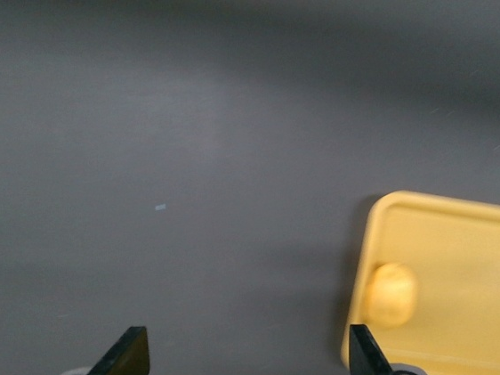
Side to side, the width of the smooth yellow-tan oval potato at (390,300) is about 66mm.
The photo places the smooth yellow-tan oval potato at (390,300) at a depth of 454mm.
